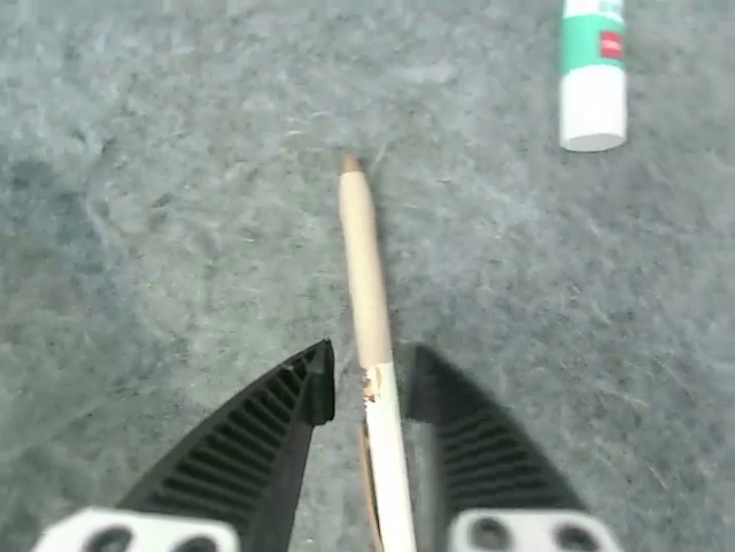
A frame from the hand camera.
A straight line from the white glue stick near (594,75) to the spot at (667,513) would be 5.9 inches long.
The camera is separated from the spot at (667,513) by 7.0 inches.
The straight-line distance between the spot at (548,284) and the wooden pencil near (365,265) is 2.5 inches.
